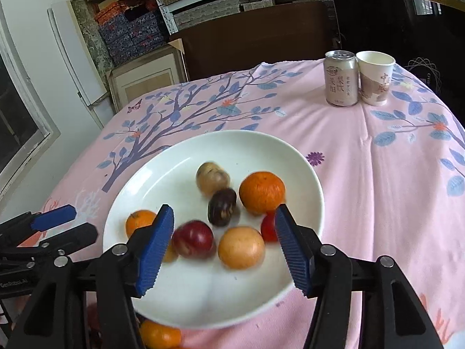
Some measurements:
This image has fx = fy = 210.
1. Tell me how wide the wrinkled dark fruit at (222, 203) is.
2.8 centimeters
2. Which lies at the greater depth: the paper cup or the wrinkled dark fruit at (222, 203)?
the paper cup
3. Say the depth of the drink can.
28.8 centimeters
